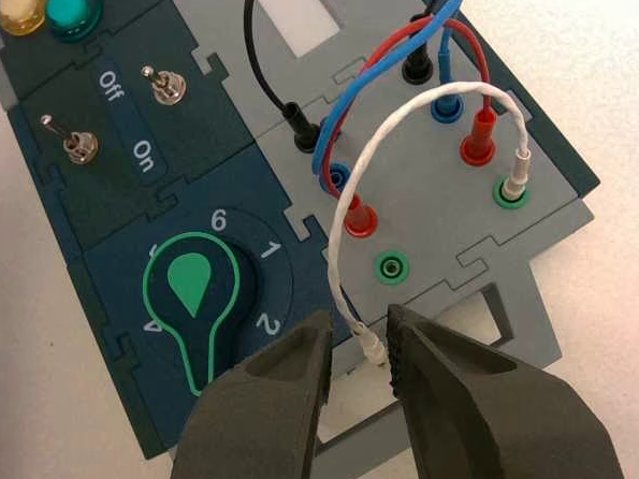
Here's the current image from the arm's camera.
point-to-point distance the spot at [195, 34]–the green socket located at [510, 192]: 0.169m
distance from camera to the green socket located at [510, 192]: 0.173m
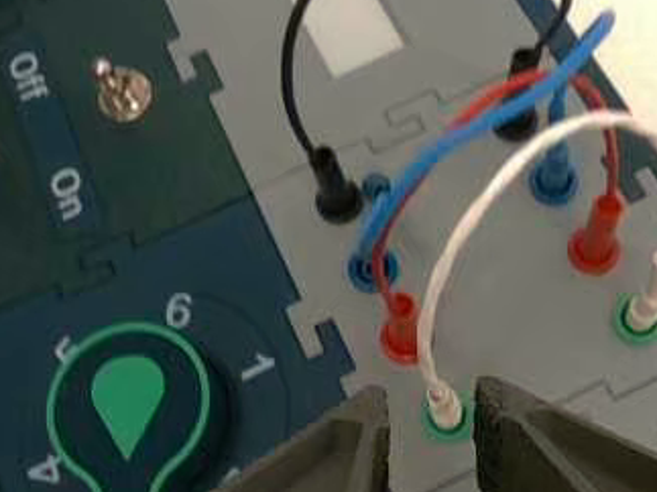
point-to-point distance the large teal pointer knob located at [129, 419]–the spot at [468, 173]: 0.114m
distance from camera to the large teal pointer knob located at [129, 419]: 0.214m
